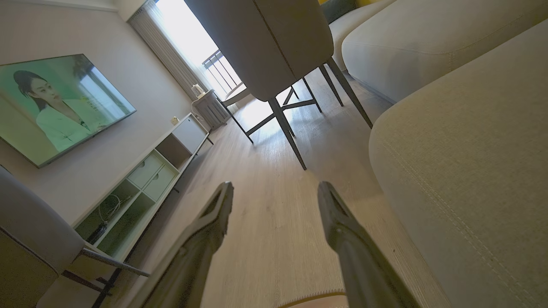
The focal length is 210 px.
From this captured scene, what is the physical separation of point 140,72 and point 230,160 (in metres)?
2.153

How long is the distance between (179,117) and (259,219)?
265.4 centimetres

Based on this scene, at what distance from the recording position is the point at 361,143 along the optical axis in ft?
3.214

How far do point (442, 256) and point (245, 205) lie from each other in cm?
101.7

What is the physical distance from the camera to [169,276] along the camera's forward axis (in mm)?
62

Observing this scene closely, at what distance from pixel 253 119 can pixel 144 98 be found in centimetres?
151.4

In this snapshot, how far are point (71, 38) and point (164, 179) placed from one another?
2052 mm

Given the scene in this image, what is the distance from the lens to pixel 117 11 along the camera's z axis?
10.323ft

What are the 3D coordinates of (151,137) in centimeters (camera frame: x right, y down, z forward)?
(-145.5, -17.1, 251.3)

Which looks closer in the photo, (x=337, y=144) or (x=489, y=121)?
(x=489, y=121)

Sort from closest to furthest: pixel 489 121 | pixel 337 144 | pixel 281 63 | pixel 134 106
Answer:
1. pixel 489 121
2. pixel 281 63
3. pixel 337 144
4. pixel 134 106

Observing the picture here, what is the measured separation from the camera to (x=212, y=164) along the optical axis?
219.4 cm

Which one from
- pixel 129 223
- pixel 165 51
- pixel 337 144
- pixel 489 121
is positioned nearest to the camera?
pixel 489 121

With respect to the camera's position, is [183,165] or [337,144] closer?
[337,144]

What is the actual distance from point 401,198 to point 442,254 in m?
0.103

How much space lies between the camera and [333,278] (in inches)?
23.57

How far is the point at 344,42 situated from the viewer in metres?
1.335

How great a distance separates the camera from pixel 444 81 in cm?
38.8

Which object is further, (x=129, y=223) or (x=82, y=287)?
(x=129, y=223)

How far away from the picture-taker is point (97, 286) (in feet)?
4.315

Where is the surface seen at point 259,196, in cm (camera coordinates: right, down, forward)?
(-7.8, 25.1, 118.0)

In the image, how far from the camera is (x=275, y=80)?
90.0cm

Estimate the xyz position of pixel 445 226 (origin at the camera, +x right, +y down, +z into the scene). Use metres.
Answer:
(0.207, 0.090, 0.247)
